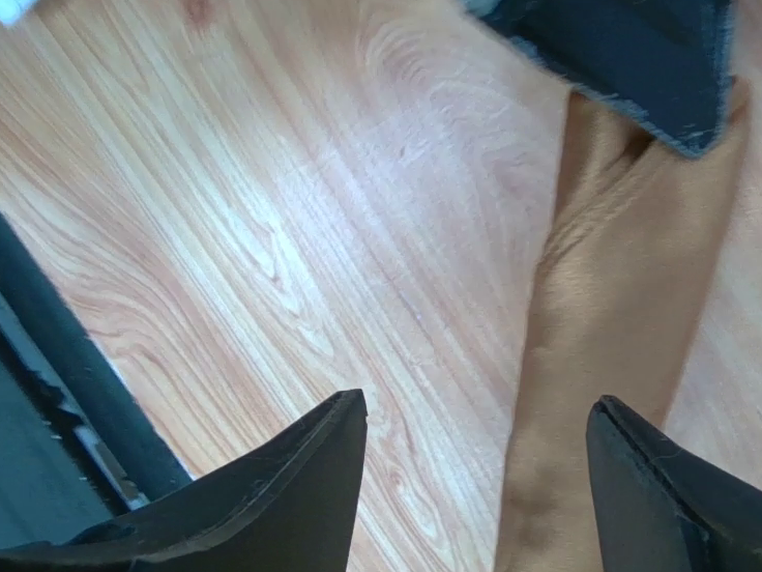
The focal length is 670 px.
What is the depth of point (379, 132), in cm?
23.3
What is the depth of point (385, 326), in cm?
24.6
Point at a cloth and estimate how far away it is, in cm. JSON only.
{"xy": [628, 261], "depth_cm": 21.4}
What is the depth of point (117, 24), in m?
0.241
